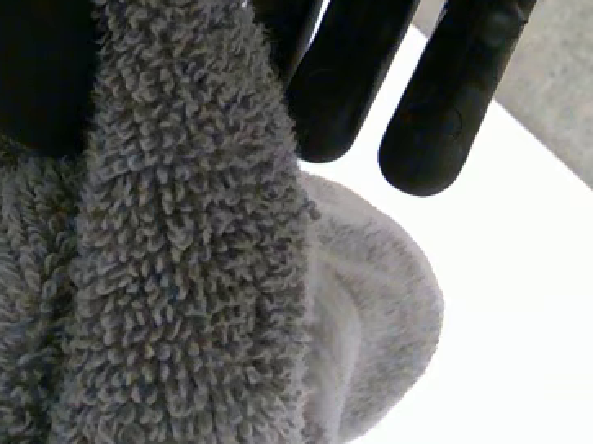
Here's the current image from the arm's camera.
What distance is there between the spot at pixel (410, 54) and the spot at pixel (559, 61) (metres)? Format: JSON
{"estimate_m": 0.156}
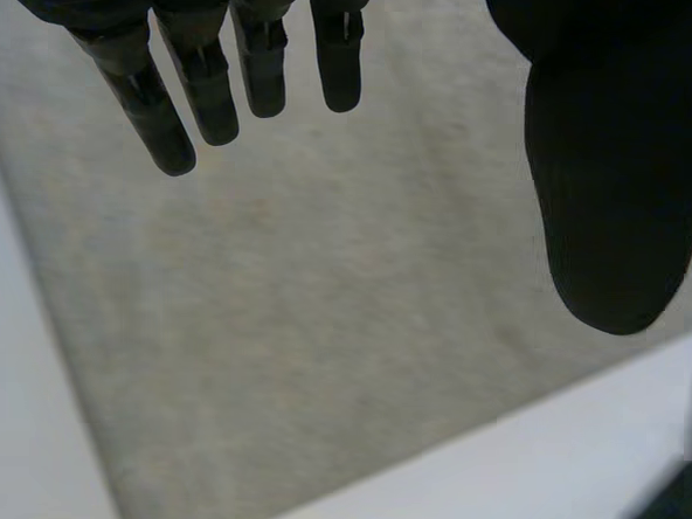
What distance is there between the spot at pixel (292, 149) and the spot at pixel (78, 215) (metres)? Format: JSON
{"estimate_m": 0.312}
